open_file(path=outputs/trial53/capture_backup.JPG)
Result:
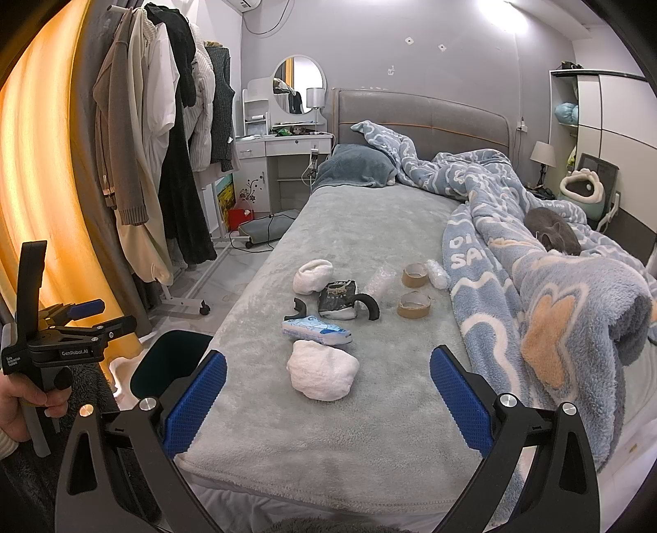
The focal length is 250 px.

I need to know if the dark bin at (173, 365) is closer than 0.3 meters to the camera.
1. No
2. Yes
1. No
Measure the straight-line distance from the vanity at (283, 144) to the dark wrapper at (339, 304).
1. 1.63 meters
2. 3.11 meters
1. 1.63 meters
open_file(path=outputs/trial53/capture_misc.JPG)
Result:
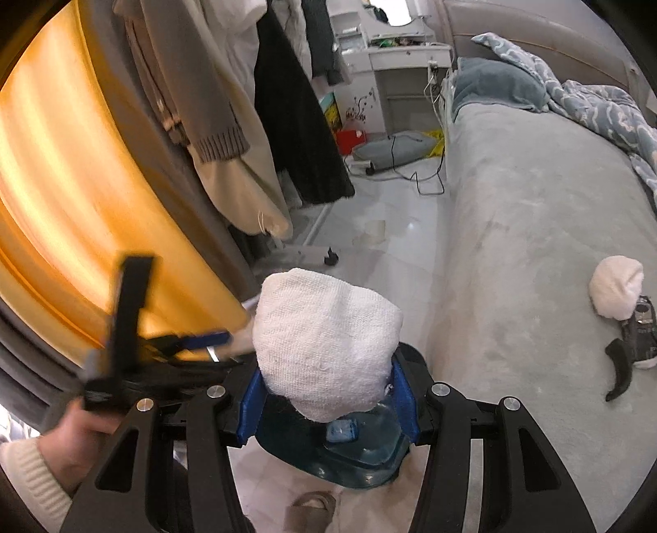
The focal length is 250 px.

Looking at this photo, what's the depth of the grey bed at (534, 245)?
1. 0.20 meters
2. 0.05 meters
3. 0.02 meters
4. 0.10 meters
1. 0.20 meters
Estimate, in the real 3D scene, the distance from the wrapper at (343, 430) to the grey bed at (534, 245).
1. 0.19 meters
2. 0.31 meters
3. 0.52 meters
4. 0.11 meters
3. 0.52 meters
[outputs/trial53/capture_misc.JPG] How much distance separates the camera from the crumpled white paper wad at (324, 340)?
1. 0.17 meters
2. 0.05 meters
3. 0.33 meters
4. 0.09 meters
4. 0.09 meters
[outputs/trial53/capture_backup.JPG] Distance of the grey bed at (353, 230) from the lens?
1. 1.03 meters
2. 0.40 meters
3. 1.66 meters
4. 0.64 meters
4. 0.64 meters
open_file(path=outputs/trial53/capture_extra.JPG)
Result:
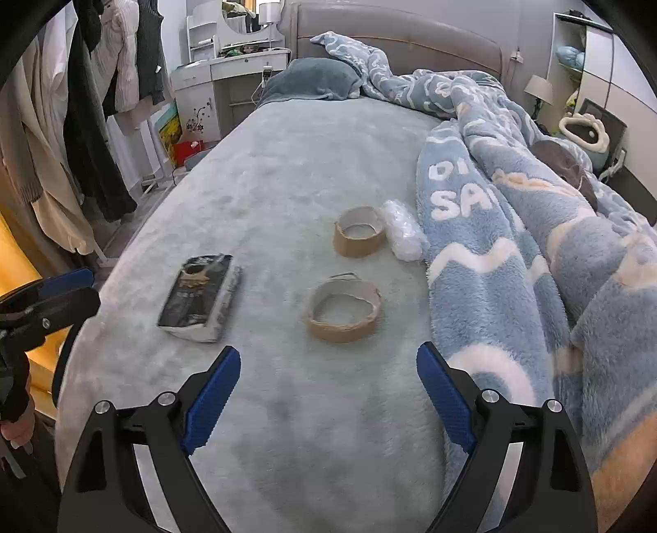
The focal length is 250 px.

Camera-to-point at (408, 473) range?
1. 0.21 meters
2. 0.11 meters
2. 0.11 meters
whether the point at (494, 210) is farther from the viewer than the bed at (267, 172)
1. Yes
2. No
2. No
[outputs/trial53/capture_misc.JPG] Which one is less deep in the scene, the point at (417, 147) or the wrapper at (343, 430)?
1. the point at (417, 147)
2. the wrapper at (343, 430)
2. the wrapper at (343, 430)
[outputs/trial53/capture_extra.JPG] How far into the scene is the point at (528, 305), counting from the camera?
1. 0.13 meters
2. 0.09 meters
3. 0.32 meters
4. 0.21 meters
1. 0.13 meters
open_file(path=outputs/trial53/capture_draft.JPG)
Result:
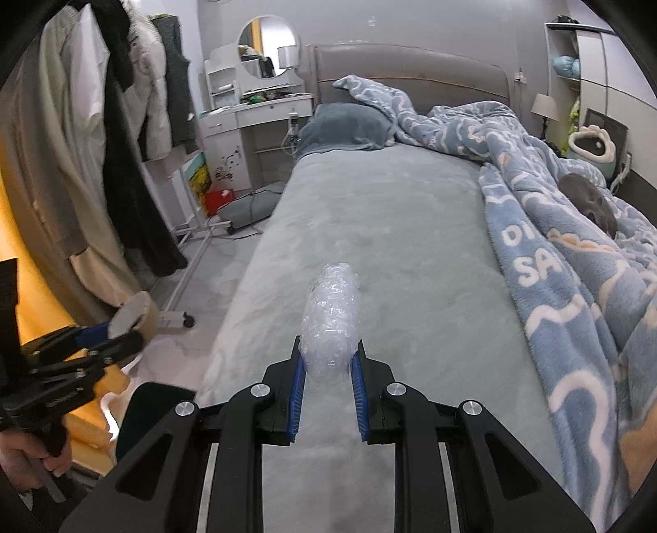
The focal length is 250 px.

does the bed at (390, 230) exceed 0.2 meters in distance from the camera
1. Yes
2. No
1. Yes
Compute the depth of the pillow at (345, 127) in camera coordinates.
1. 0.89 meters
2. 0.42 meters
1. 0.89 meters
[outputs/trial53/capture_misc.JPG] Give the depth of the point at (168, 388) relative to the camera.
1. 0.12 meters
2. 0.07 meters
1. 0.12 meters
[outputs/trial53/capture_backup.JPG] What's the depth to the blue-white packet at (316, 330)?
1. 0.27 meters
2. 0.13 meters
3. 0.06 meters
1. 0.27 meters
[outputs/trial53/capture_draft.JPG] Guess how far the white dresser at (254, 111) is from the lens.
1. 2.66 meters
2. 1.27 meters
2. 1.27 meters
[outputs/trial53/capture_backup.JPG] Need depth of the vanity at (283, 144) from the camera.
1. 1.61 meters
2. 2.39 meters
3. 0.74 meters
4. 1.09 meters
1. 1.61 meters
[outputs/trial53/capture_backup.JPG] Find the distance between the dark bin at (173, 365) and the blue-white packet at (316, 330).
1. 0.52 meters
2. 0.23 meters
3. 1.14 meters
1. 0.52 meters
